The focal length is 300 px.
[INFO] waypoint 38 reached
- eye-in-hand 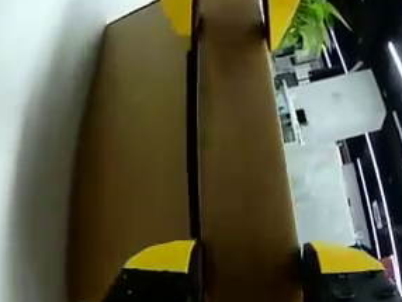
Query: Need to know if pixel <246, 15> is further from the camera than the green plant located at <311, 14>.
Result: no
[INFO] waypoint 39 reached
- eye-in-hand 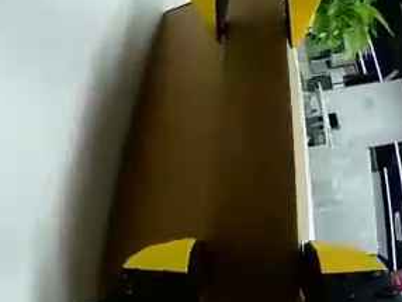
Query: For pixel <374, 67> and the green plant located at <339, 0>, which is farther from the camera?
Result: pixel <374, 67>
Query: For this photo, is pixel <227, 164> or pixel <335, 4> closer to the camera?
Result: pixel <227, 164>
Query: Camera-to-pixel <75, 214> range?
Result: 0.149 m
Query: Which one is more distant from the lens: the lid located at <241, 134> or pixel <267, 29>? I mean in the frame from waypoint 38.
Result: pixel <267, 29>
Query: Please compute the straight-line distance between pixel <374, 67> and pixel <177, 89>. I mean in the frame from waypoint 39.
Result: 5.803 m
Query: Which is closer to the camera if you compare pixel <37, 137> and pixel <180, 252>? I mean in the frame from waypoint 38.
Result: pixel <180, 252>
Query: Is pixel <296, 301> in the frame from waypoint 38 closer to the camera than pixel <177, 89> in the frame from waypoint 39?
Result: yes
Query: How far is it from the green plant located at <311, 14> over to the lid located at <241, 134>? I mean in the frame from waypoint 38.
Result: 0.680 m
